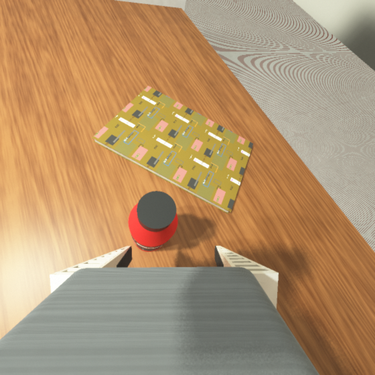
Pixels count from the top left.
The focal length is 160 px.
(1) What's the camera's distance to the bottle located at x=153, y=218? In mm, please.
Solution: 122
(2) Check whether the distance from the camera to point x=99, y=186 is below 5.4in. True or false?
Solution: false
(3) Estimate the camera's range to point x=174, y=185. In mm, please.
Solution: 267
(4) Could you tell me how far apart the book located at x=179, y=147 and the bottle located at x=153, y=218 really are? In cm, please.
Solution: 19.2
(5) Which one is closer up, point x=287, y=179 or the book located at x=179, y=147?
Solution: book located at x=179, y=147
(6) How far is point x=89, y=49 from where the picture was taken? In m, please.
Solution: 0.353
